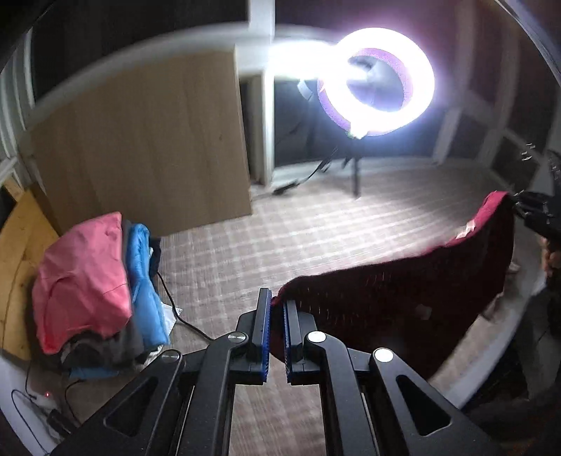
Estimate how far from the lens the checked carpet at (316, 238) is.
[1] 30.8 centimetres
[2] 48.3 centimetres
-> [2] 48.3 centimetres
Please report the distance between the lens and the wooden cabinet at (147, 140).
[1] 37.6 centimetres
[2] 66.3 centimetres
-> [1] 37.6 centimetres
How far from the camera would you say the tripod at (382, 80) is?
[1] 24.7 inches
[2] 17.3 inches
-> [2] 17.3 inches
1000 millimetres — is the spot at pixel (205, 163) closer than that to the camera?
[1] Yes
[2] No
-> [1] Yes
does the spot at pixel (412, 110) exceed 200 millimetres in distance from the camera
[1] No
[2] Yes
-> [2] Yes
